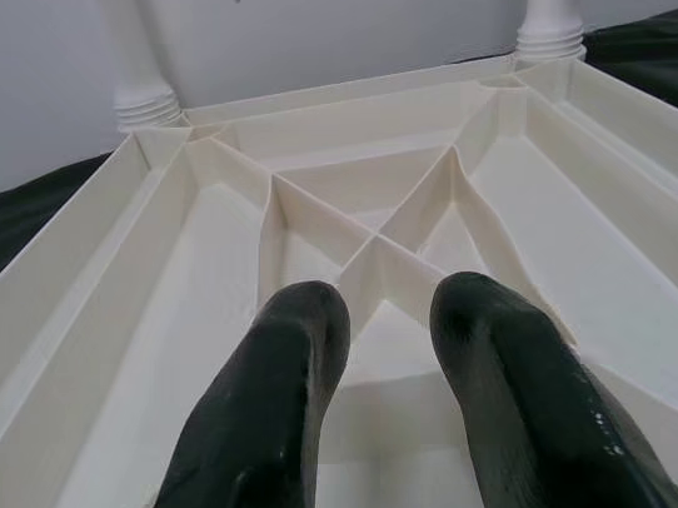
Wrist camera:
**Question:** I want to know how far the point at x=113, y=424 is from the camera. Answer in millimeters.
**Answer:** About 179mm

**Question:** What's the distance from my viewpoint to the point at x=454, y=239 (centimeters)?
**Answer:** About 23.5cm

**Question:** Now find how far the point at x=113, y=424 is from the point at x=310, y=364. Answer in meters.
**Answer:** About 0.142m

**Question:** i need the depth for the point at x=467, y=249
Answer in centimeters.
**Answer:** About 22.7cm

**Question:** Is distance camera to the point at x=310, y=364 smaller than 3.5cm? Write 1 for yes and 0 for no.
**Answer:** 0

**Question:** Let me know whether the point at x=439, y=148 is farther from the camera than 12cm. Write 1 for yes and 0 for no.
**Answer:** 1

